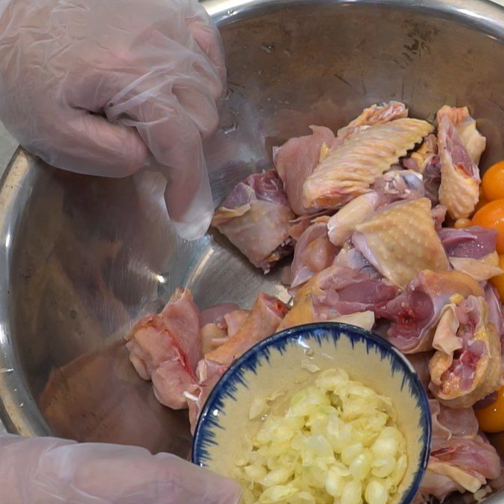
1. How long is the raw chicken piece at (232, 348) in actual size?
Approximately 7.2 cm.
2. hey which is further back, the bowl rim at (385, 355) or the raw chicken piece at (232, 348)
The raw chicken piece is the more distant one.
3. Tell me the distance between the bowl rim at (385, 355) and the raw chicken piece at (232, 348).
About 10.4 cm.
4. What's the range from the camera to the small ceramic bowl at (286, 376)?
Its depth is about 45.7 cm.
